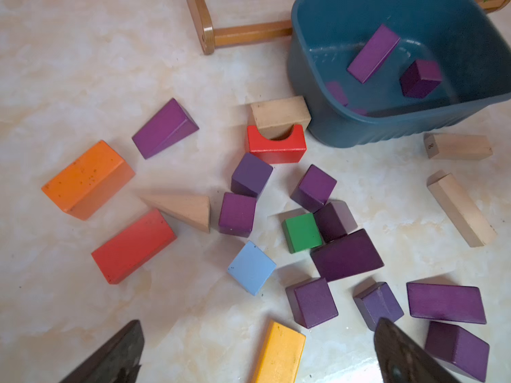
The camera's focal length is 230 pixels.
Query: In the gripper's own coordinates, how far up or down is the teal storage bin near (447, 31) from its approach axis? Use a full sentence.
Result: The TCP, moving up or down in the gripper frame to center on the teal storage bin near (447, 31), needs to go 0.133 m up.
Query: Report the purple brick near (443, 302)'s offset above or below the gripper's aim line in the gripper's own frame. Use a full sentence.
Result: For the arm to point straight at the purple brick near (443, 302), its up/down shift in the end effector's frame is 0.090 m down.
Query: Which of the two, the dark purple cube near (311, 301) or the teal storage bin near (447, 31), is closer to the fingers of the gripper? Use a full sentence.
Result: Looking at the dark purple cube near (311, 301) and the teal storage bin, the one closer to the robot's fingers is the dark purple cube.
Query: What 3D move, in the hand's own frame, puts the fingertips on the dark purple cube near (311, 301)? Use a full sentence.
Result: Using the gripper's own axes, the move from the fingertips to the dark purple cube near (311, 301) is 0.044 m right, 0.063 m down and 0.067 m forward.
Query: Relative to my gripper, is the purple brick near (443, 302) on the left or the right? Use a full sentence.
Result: Measured against the claw, the purple brick near (443, 302) lies right.
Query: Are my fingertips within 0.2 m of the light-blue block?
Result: Yes
